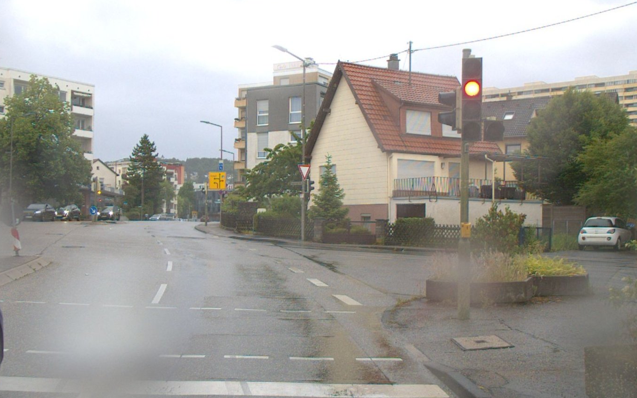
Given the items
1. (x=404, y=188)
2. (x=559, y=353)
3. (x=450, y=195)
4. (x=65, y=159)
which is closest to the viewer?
(x=559, y=353)

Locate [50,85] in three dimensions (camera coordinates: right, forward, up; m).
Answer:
(-27.48, 76.14, 11.14)

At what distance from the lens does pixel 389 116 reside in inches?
1553

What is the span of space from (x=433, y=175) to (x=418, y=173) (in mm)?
973

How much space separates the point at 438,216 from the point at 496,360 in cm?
2812

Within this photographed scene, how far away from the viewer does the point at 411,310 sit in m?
11.1

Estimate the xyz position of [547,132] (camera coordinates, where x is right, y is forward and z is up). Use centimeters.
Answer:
(1363, 4596, 376)

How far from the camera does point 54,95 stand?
76.7 m

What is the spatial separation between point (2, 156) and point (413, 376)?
2921 inches

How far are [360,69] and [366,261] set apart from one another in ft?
68.3

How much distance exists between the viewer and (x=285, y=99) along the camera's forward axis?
6832cm

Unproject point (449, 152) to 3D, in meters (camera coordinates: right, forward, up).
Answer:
(6.75, 39.50, 2.26)

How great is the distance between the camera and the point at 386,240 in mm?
33802

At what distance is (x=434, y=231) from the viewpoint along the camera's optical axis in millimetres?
34857

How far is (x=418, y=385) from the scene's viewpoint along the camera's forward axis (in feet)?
22.1

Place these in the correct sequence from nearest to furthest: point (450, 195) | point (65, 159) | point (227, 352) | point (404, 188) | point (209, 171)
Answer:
point (227, 352) → point (450, 195) → point (404, 188) → point (209, 171) → point (65, 159)

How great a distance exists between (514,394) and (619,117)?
42.8m

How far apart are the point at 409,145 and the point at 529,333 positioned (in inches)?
1178

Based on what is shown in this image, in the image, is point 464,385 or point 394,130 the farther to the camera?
point 394,130

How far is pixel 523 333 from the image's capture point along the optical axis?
8.88 metres

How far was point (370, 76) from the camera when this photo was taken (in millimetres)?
41012

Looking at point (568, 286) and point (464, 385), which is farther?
point (568, 286)

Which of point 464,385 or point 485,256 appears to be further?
point 485,256
